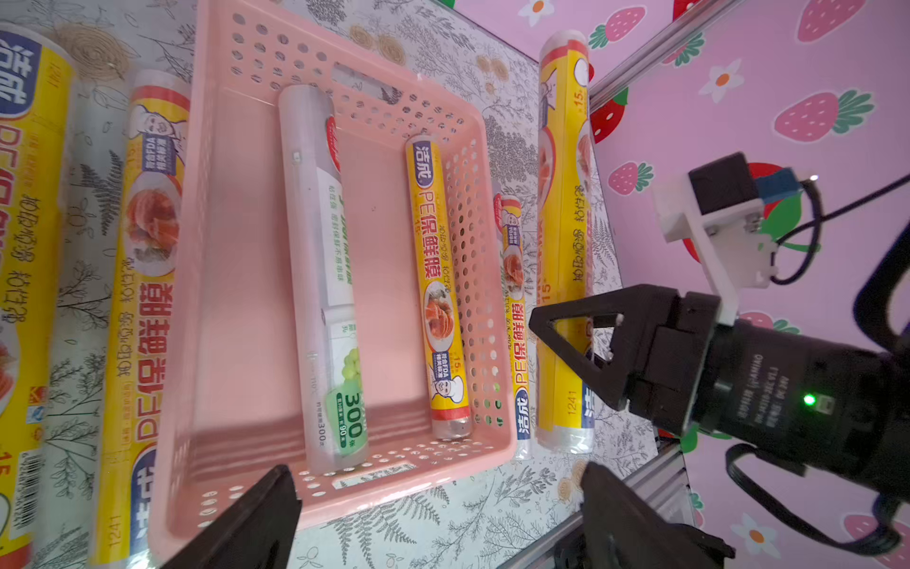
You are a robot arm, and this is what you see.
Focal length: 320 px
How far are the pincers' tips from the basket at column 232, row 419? 8.7 inches
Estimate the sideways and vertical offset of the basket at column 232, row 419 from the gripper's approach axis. 6.3 inches left and 3.9 inches down
